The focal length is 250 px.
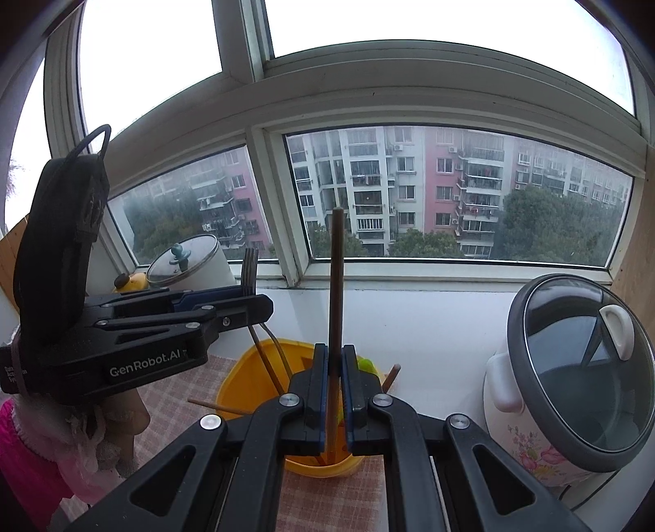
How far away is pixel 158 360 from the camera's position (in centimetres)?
7.9

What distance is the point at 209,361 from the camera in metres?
0.410

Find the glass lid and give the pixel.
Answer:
(573, 377)

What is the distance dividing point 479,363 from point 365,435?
13.91 inches

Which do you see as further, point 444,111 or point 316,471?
point 444,111

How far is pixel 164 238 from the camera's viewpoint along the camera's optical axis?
2.078 ft

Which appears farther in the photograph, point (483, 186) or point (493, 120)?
point (483, 186)

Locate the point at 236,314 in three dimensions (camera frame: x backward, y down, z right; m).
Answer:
(-0.139, 0.018, -0.054)

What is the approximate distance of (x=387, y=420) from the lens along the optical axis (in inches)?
2.82

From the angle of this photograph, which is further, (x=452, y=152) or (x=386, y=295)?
(x=386, y=295)

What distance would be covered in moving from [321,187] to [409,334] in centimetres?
31.6

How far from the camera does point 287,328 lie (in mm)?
457

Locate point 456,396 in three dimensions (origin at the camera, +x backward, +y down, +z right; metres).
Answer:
(-0.300, 0.158, 0.179)

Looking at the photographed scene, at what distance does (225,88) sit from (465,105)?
378 mm

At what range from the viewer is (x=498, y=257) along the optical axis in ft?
1.530

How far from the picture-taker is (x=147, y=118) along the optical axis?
1.113 ft

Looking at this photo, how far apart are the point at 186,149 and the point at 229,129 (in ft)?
0.373

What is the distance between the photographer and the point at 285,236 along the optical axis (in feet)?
1.618
